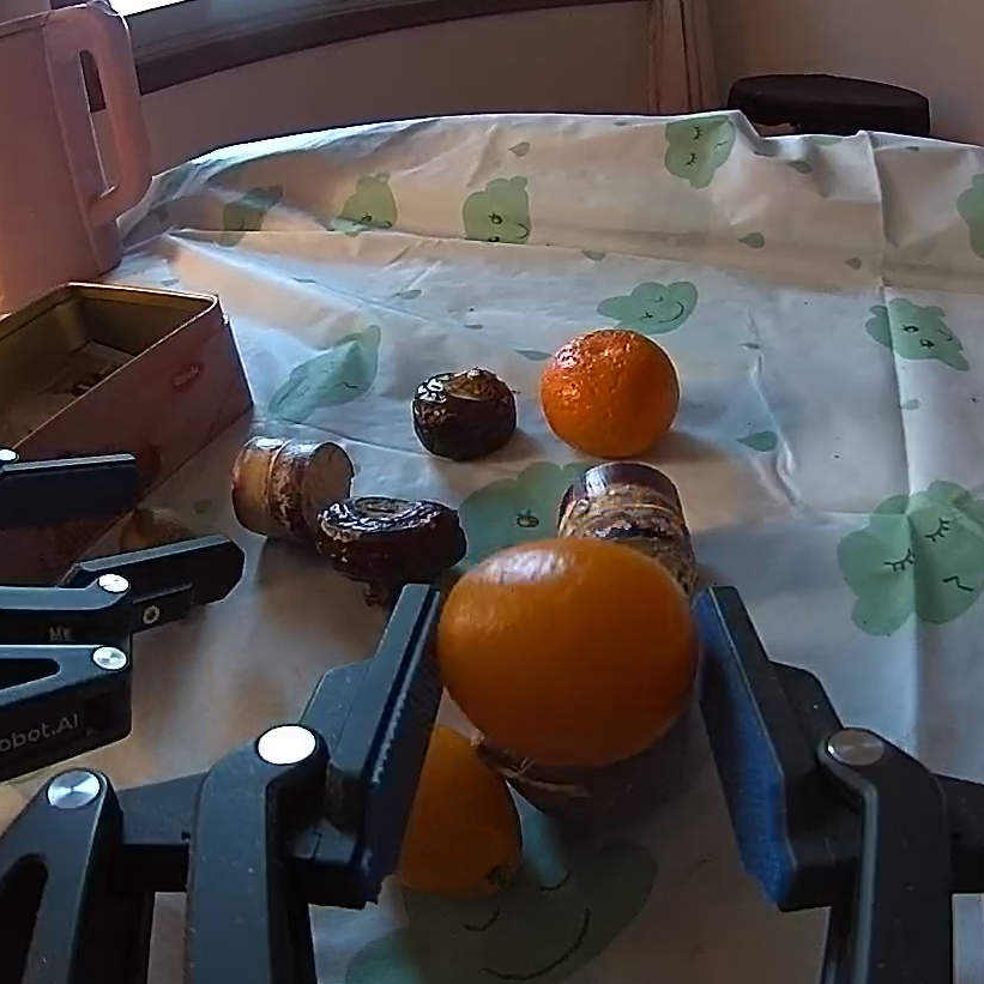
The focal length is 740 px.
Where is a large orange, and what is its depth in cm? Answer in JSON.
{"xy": [565, 645], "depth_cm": 9.7}
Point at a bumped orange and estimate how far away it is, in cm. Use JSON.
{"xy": [465, 828], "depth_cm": 11.7}
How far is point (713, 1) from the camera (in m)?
2.28
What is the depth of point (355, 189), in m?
0.45
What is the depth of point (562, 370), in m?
0.24
